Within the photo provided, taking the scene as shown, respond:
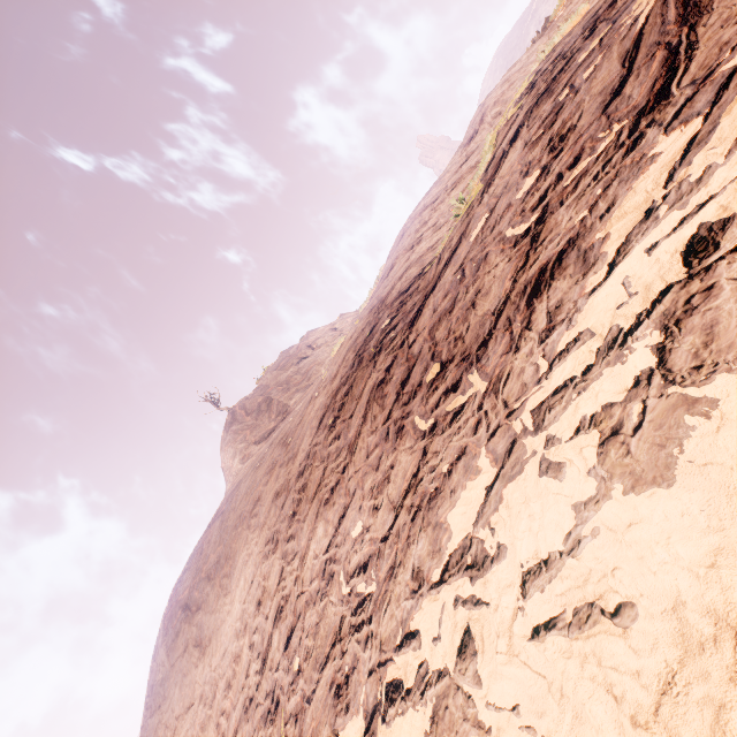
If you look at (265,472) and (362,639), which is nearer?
(362,639)

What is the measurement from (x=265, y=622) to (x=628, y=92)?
1261cm

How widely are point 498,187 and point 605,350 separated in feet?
16.0

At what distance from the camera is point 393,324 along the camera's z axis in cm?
875

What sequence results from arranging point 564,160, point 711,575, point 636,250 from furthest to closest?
point 564,160 → point 636,250 → point 711,575

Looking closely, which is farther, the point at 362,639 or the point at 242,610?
the point at 242,610

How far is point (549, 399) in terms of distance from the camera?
2.88 meters

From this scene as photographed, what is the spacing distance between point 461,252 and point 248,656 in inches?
475

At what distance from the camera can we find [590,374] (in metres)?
2.54

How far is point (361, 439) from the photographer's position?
773cm

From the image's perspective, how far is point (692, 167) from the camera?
8.13 feet

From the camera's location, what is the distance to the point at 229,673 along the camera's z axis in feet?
37.9

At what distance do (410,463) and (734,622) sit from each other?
4226mm

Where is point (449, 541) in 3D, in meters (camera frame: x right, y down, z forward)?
(0.78, 1.66, 3.53)

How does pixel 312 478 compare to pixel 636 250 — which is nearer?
pixel 636 250

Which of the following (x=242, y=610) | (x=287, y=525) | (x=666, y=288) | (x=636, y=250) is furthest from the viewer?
(x=242, y=610)

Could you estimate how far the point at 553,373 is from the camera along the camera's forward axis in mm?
3002

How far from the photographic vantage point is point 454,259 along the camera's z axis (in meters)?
6.91

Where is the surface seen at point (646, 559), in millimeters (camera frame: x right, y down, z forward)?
(1170, 802, 1550)

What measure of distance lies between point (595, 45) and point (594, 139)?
9.10 feet

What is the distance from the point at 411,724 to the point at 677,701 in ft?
7.95

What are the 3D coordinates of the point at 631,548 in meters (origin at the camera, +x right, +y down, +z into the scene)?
(1.18, 0.81, 1.65)

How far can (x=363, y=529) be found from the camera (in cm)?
610
